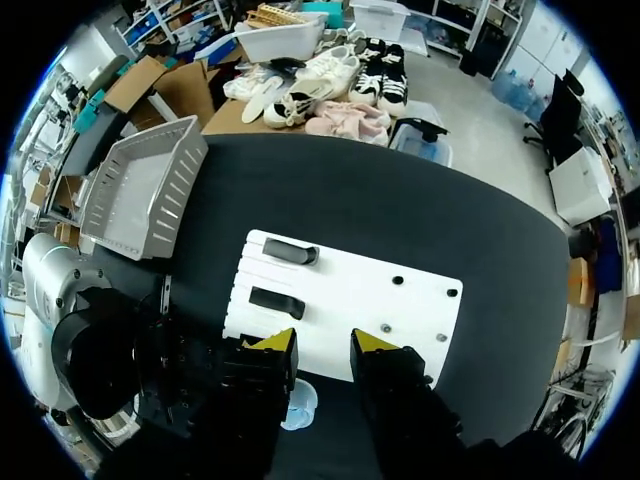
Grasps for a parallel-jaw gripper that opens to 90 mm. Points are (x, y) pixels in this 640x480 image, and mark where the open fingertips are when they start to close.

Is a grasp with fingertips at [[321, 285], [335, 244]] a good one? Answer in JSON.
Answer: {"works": false, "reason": "slips"}

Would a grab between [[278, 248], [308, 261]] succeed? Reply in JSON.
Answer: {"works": false, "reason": "too_narrow"}

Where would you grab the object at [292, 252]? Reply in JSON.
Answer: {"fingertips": [[288, 271], [297, 238]]}

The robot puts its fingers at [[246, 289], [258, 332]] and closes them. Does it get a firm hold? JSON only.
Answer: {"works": false, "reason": "slips"}

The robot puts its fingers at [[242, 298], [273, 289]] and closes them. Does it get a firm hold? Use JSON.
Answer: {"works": false, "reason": "finger_hits_object"}

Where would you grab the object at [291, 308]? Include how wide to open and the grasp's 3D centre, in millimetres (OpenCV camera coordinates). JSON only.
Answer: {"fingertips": [[276, 318], [285, 284]], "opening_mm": 43, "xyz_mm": [-53, 61, 244]}

